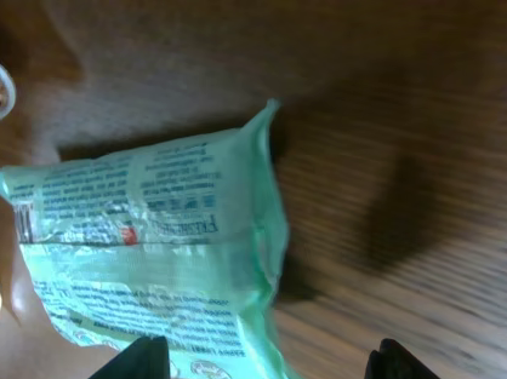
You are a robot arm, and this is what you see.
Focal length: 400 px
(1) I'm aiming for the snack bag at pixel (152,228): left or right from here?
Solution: left
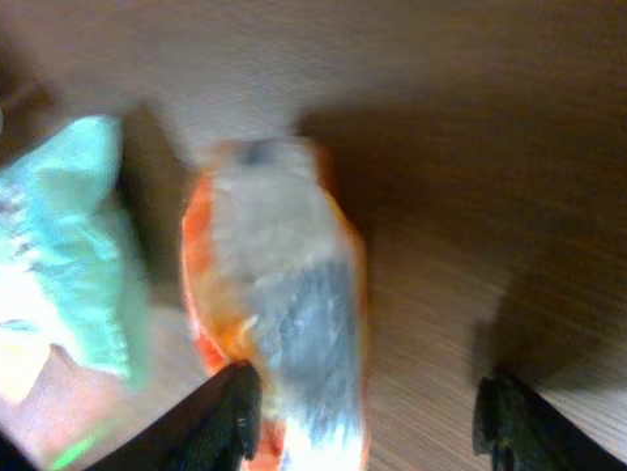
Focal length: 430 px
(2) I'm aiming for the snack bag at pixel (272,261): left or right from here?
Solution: left
